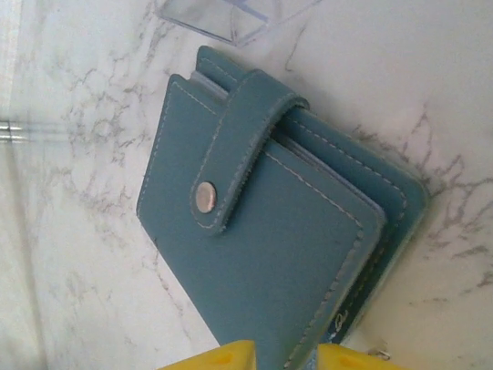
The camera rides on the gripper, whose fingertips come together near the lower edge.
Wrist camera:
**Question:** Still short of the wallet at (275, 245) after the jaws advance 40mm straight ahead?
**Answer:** No

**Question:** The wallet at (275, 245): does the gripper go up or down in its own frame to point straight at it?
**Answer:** Up

